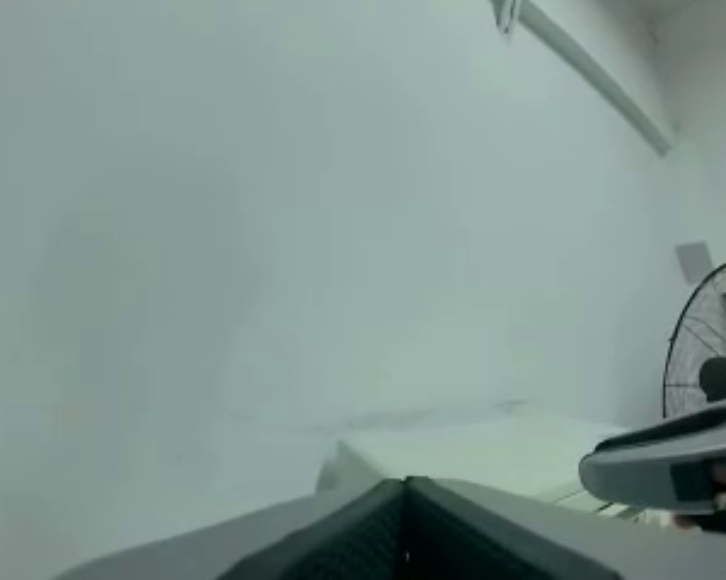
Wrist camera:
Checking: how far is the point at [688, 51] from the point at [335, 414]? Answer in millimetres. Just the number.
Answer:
2439
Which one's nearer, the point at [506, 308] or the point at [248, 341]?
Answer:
point at [248, 341]
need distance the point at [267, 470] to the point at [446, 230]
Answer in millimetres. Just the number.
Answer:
486
